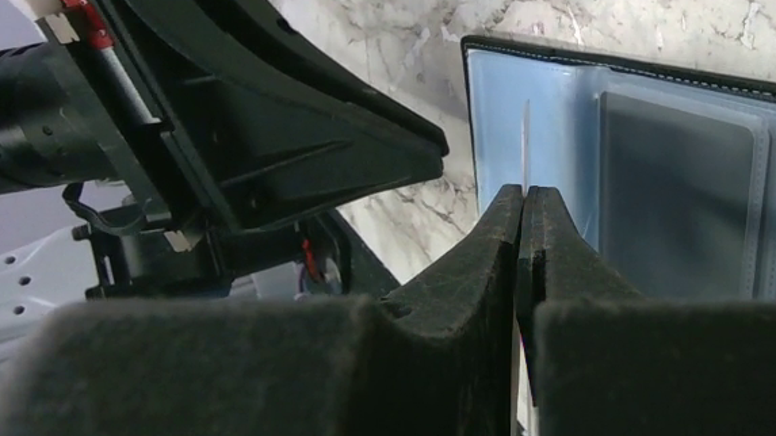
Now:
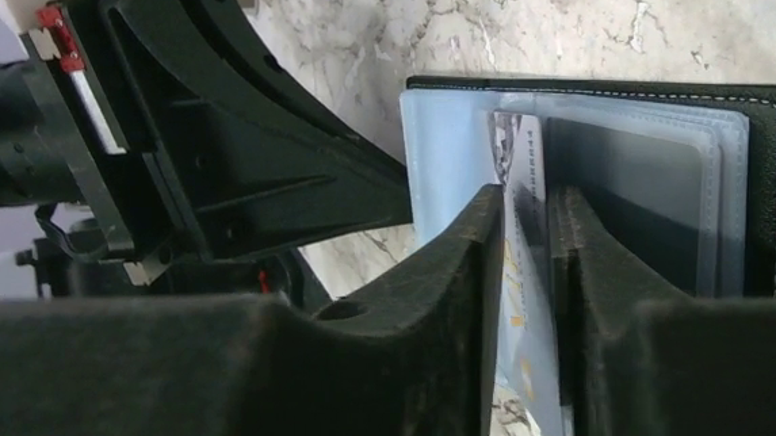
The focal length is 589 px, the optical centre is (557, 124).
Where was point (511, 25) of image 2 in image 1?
[605, 15]
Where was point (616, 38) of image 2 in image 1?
[725, 34]
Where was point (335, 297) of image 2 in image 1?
[390, 268]
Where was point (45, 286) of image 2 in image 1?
[105, 259]
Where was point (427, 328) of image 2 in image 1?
on the gripper
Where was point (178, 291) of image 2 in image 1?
[229, 261]
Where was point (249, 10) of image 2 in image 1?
out of view
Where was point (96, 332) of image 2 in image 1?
on the gripper
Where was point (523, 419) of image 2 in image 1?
hidden
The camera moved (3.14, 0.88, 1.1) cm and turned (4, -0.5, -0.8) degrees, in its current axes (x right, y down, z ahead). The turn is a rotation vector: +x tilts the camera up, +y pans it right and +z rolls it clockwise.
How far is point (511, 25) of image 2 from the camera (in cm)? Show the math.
Same point in image 1: (605, 15)
Lens distortion: small
Corrected for the turn = (605, 15) rotated by (-4, 0.5, 0.8) degrees = (611, 58)
Disparity in x = 611 - 511 = 100 px
Pixels from centre = 611 - 557 = 54 px
Depth = (focal length * move right - pixels from centre * move ahead) / disparity = (589 * 3.14 - 54 * 1.1) / 100 = (1849.46 - 59.4) / 100 = 1790.06 / 100 = 17.9 cm
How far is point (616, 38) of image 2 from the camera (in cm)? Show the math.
Same point in image 1: (725, 34)
Lens distortion: small
Corrected for the turn = (725, 34) rotated by (-4, 0.5, 0.8) degrees = (730, 78)
Disparity in x = 730 - 616 = 114 px
Pixels from centre = 730 - 557 = 173 px
Depth = (focal length * move right - pixels from centre * move ahead) / disparity = (589 * 3.14 - 173 * 1.1) / 114 = (1849.46 - 190.3) / 114 = 1659.16 / 114 = 14.6 cm
